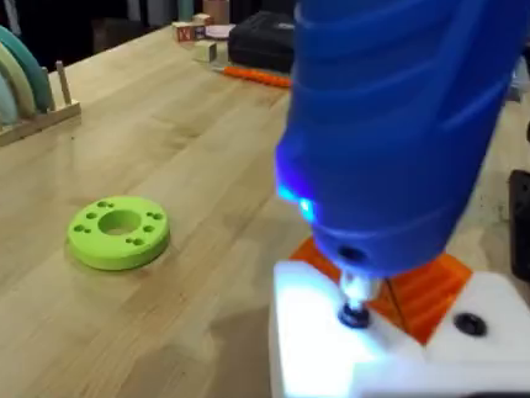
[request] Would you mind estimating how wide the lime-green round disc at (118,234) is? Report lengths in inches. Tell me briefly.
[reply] The lime-green round disc at (118,234) has a width of 3.5 inches.
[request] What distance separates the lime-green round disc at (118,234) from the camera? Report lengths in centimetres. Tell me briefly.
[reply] The lime-green round disc at (118,234) sits 41.9 centimetres from the camera.
